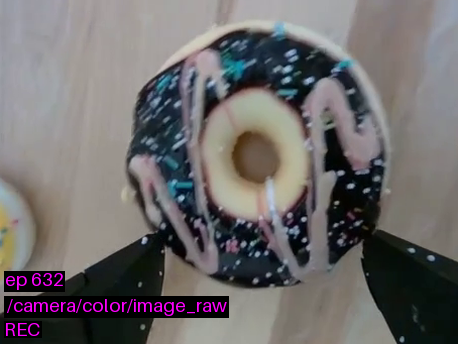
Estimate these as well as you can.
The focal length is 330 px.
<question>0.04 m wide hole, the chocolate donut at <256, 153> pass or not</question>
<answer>no</answer>
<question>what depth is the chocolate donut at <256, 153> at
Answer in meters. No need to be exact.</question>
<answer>0.10 m</answer>
